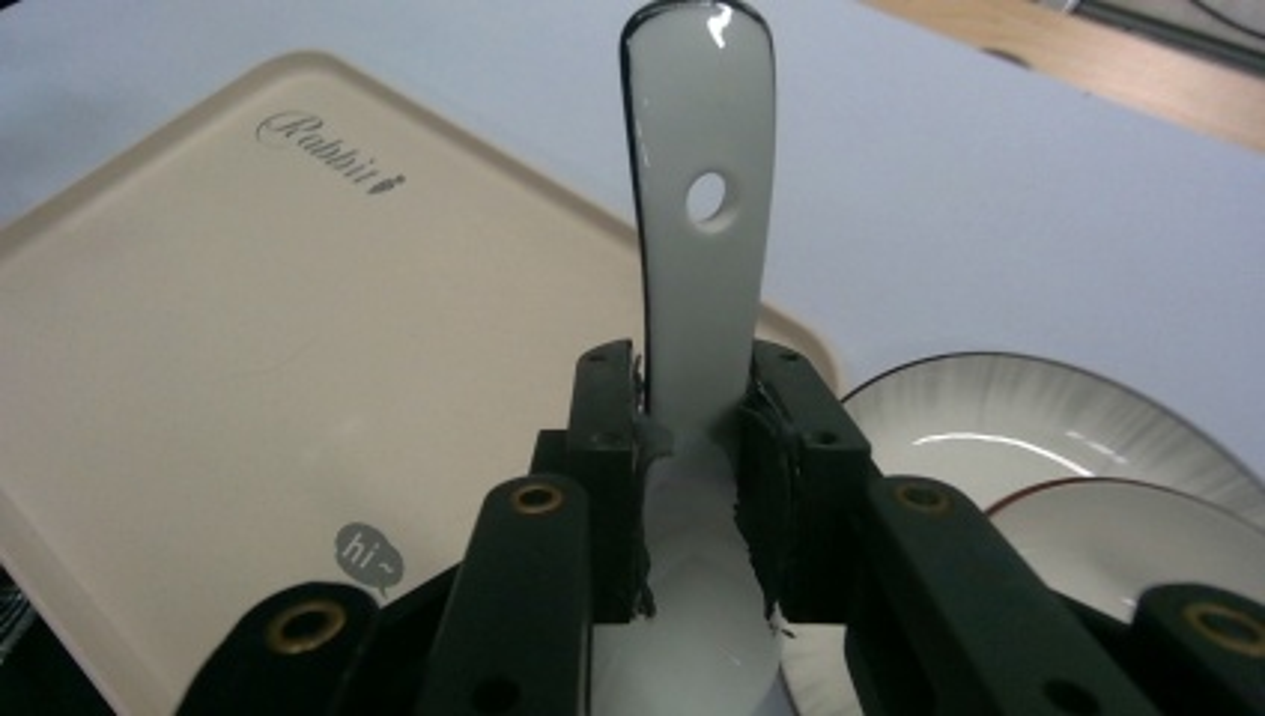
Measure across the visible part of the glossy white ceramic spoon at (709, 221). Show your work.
Physical span ≈ 1.7 cm
Edge pixels: (640, 226), (768, 217)
Span in the image = sqrt((768 - 640)^2 + (226 - 217)^2) = 128 px
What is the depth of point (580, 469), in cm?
7.6
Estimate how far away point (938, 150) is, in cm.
34.5
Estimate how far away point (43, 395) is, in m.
0.28
